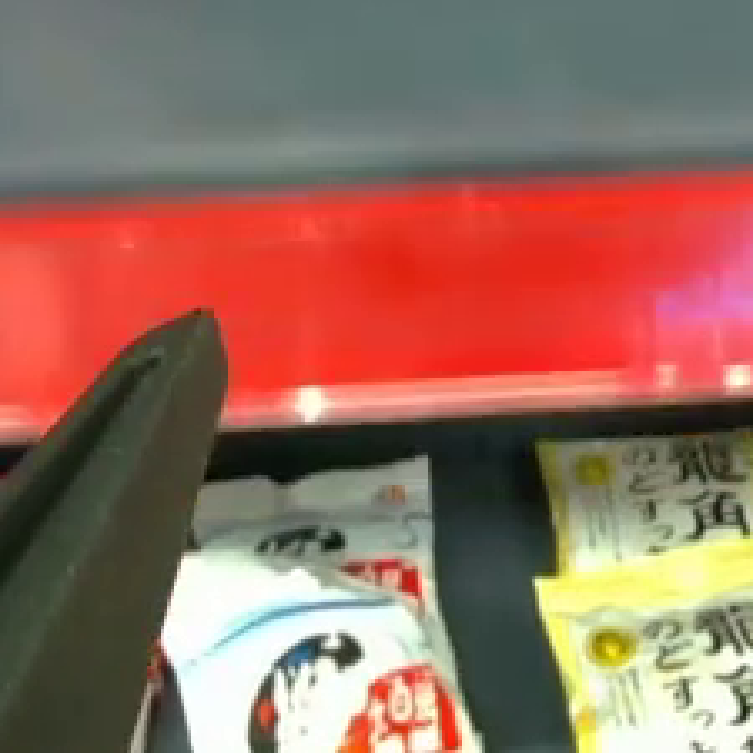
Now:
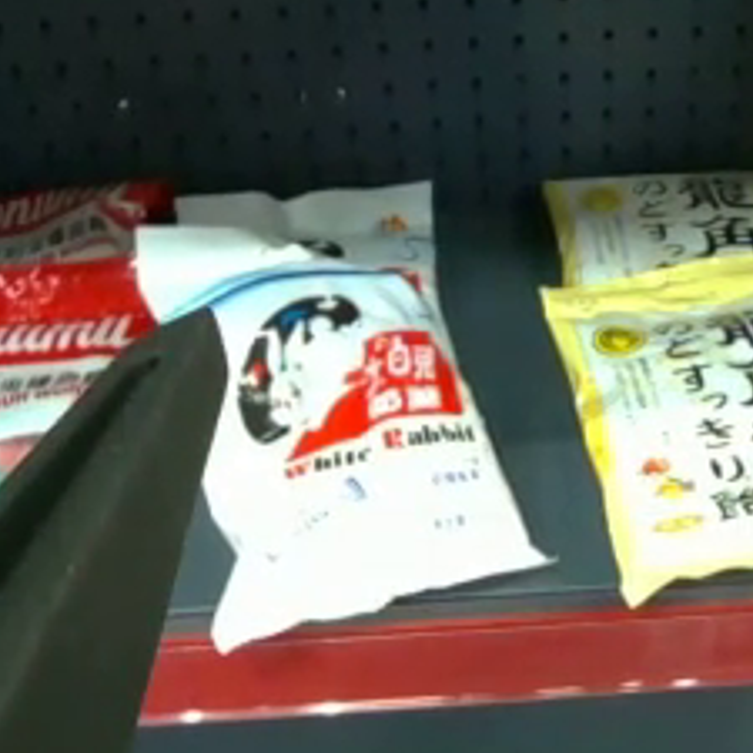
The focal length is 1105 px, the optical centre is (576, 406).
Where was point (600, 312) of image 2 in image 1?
[593, 607]
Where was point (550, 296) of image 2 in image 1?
[544, 586]
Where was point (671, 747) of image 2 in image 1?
out of view
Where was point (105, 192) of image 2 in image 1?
hidden
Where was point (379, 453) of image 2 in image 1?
out of view
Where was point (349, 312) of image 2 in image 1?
[353, 652]
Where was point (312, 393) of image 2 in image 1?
[318, 734]
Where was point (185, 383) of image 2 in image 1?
on the gripper
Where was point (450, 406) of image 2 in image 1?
[449, 743]
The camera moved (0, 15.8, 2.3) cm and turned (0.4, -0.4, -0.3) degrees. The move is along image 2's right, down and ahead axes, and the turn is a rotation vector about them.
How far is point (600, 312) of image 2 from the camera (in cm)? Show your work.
Match in image 1: (593, 607)
Lens distortion: small
With the camera's turn undone = (593, 607) rotated by (-0.4, 0.4, 0.3) degrees = (600, 615)
Shift in y = 615 - 312 = 303 px
Pixels from centre = 615 - 406 = 209 px
Depth = (focal length · move down - pixels from centre · move ahead) / shift = (1105 · 15.8 - 209 · 2.3) / 303 = (17459 - 480.7) / 303 = 16978.3 / 303 = 56.0 cm
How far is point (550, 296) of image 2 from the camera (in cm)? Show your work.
Match in image 1: (544, 586)
Lens distortion: small
With the camera's turn undone = (544, 586) rotated by (-0.4, 0.4, 0.3) degrees = (551, 594)
Shift in y = 594 - 296 = 298 px
Pixels from centre = 594 - 406 = 188 px
Depth = (focal length · move down - pixels from centre · move ahead) / shift = (1105 · 15.8 - 188 · 2.3) / 298 = (17459 - 432.4) / 298 = 17026.6 / 298 = 57.1 cm
